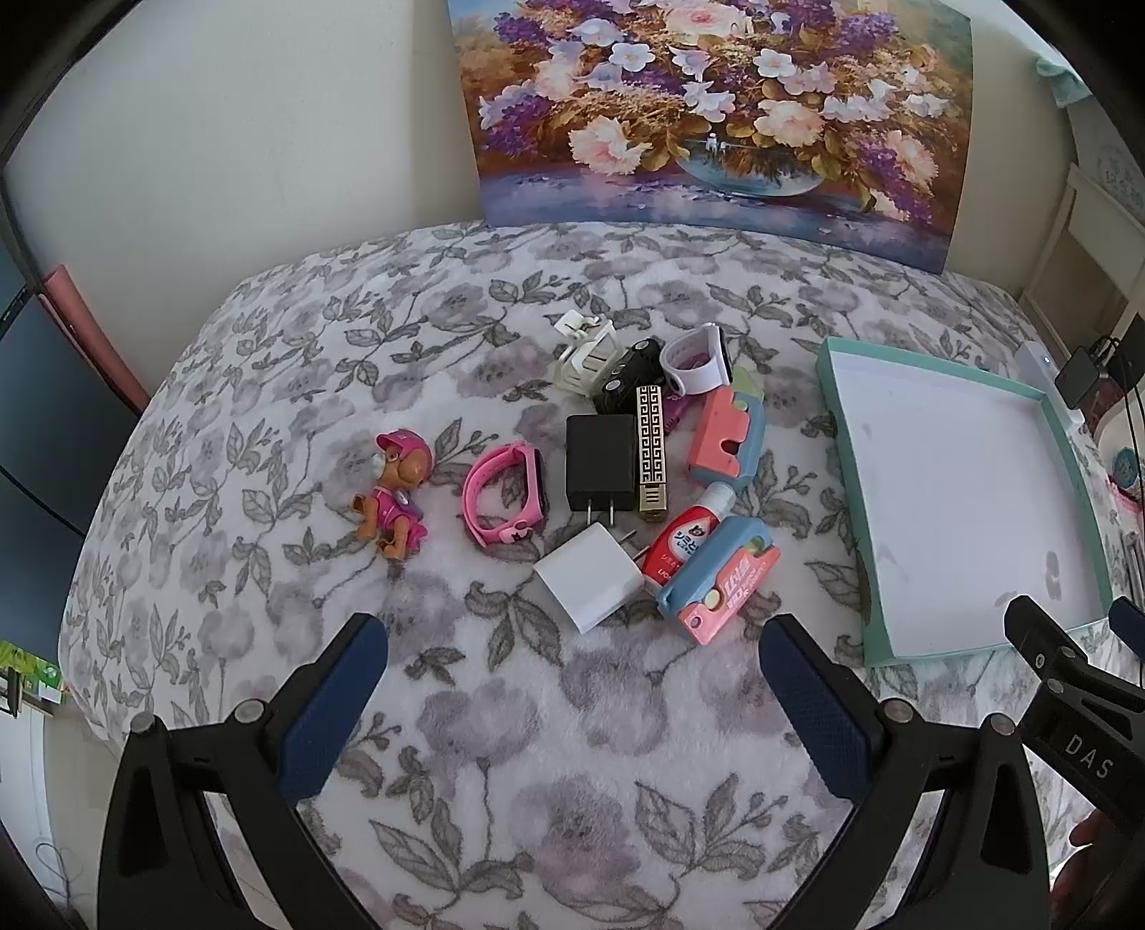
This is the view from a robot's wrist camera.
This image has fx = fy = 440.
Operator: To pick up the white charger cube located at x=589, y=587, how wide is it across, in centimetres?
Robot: about 4.3 cm
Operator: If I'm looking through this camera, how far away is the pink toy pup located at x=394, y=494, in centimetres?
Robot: about 25.2 cm
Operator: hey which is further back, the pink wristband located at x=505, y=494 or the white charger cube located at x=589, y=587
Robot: the pink wristband
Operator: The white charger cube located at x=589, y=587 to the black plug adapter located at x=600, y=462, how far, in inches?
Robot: about 2.9 in
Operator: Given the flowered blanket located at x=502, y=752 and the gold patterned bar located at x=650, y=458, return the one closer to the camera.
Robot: the flowered blanket
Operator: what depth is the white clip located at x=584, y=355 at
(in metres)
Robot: about 0.288 m
